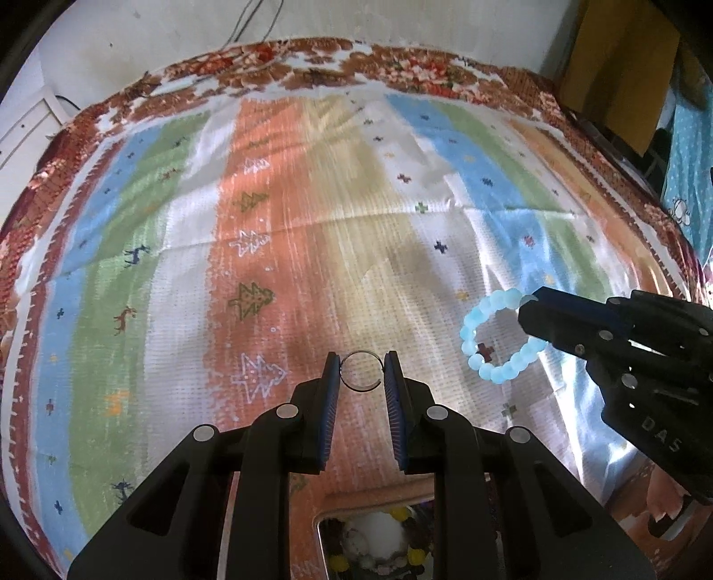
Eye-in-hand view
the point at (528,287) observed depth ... 27.0 centimetres.
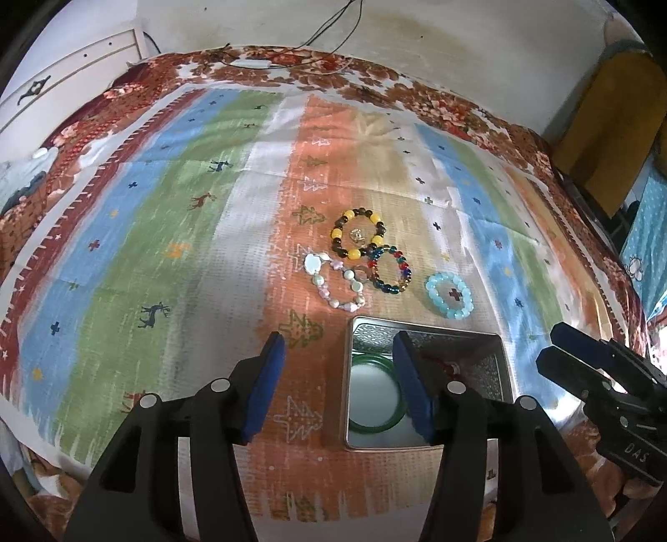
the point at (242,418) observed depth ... 6.4 centimetres.
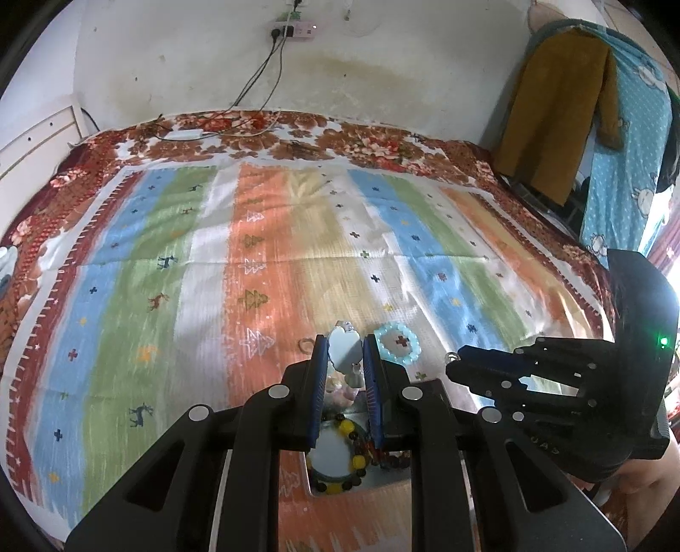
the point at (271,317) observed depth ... 32.8 centimetres.
